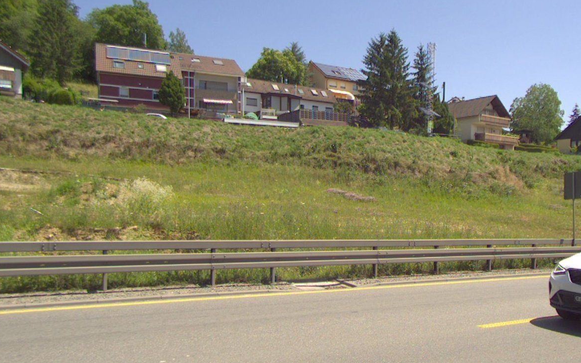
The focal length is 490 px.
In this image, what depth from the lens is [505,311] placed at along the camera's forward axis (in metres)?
7.29

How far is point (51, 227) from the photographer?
14566 mm

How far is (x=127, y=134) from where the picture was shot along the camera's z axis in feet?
134

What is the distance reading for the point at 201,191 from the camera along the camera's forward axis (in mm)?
27710

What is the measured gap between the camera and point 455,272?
12.0m

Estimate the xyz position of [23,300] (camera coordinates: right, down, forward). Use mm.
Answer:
(-4071, 1755, 7660)

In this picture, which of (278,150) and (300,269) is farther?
(278,150)

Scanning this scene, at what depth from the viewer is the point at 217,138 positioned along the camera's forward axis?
4401cm

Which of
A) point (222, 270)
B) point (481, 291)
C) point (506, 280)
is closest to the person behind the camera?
point (481, 291)

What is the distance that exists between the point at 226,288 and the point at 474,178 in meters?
37.5

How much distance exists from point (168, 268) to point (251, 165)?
3057 centimetres

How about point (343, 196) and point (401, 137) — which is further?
point (401, 137)

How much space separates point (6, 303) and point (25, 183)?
24.6 meters

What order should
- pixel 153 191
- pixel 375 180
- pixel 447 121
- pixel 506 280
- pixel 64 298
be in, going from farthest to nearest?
pixel 447 121 → pixel 375 180 → pixel 153 191 → pixel 506 280 → pixel 64 298

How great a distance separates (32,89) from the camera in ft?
212

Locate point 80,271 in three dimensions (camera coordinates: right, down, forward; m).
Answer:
(-3.82, 1.59, 9.12)

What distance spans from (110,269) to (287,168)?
100.0 ft

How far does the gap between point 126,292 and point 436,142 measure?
42584mm

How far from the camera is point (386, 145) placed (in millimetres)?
44019

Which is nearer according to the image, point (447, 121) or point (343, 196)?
point (343, 196)

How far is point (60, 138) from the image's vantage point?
37992mm

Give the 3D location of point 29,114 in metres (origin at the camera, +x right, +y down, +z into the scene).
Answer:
(-19.61, -4.80, 38.76)

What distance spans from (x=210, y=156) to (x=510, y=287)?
32.5 meters
